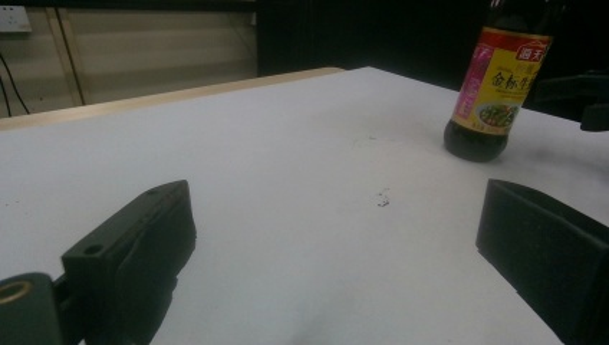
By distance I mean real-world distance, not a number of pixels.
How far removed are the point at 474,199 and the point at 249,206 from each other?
20.1 centimetres

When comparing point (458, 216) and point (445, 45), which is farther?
point (445, 45)

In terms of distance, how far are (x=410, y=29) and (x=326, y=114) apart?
2.167 feet

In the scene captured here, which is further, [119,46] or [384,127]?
[119,46]

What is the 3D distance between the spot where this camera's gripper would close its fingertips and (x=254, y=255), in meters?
0.108

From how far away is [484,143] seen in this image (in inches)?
12.98

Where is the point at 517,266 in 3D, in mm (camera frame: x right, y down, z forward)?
(55, 24, 79)

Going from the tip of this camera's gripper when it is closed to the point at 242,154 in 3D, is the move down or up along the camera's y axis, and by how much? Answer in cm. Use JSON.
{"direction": "up", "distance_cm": 2.6}

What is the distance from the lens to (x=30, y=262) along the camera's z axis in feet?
0.598

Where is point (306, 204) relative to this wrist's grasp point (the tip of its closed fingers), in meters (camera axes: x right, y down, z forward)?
(-0.008, 0.018, 0.139)

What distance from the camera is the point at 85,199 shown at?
0.769 ft

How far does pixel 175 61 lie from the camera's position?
1547 millimetres

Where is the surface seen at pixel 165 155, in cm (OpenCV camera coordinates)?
(-13.3, -1.6, 29.8)

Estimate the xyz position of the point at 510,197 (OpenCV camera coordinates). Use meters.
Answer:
(0.054, 0.007, 0.082)

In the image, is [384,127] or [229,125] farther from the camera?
[384,127]

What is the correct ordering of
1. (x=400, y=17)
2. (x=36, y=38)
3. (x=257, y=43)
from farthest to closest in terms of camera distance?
(x=257, y=43), (x=36, y=38), (x=400, y=17)

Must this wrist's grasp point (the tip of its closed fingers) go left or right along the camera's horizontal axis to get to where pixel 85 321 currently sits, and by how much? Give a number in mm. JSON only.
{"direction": "left", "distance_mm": 50}

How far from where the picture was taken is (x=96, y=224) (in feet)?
0.687

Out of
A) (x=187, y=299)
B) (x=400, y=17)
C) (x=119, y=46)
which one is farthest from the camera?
(x=119, y=46)

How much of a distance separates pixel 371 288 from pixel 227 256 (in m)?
0.092

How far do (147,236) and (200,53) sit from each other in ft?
5.811

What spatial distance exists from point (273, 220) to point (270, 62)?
154.9cm

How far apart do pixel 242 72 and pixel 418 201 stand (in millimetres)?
1818

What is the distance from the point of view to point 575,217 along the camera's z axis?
0.223ft

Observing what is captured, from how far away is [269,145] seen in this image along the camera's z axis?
13.18 inches

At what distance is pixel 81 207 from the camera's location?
0.226 meters

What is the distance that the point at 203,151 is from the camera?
0.312 m
